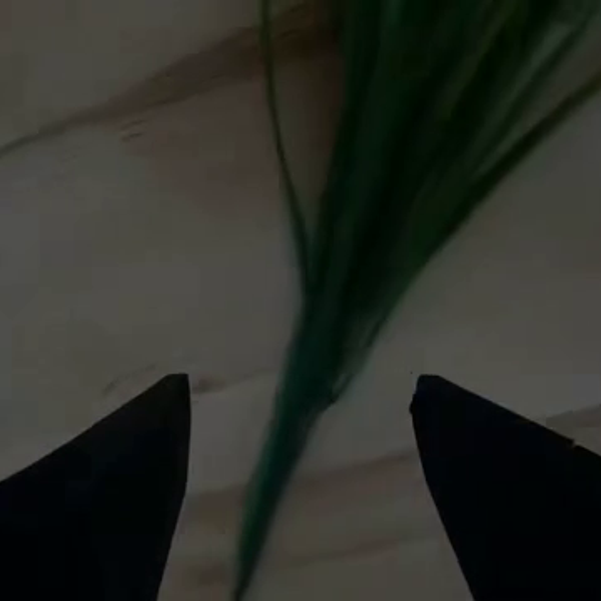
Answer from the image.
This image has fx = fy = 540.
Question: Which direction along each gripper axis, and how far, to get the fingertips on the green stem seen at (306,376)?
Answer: 0.2 inches right, 1.0 inches down, 2.1 inches forward.

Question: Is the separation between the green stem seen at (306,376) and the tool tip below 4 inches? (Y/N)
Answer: Y.

